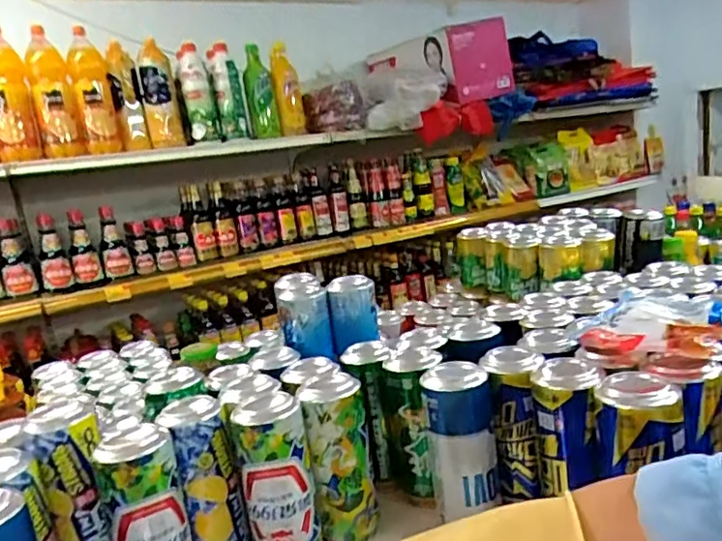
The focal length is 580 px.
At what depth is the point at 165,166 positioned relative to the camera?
6.107 ft

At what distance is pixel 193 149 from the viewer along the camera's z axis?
180.5 cm

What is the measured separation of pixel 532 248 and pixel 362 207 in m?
1.26

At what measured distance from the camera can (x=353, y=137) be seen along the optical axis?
2085 mm

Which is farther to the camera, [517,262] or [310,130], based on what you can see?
[310,130]

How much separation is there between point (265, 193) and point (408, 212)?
54.5 centimetres

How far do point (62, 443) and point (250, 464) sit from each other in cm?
16.7

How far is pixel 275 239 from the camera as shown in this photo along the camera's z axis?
1.87 meters

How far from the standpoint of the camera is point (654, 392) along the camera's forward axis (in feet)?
1.44

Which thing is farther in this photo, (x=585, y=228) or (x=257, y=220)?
(x=257, y=220)

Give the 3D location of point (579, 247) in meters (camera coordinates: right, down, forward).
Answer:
(0.338, -0.036, 0.895)

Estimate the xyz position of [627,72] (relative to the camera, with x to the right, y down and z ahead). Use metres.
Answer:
(0.983, -0.731, 2.142)

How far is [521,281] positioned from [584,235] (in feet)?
0.39

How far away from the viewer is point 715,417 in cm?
46.5

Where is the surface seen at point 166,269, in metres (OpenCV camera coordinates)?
(-0.584, -0.003, 1.750)

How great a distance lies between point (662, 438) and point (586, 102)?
87.09 inches

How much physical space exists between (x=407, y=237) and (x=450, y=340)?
149.1 centimetres

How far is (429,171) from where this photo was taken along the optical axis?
221.3 cm

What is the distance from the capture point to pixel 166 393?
589mm

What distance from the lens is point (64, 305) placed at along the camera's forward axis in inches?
62.30

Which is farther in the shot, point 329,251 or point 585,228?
point 329,251

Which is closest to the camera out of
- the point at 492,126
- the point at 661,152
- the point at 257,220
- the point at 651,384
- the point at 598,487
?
the point at 598,487

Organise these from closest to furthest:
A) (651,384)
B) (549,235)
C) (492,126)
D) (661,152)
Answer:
(651,384)
(549,235)
(492,126)
(661,152)
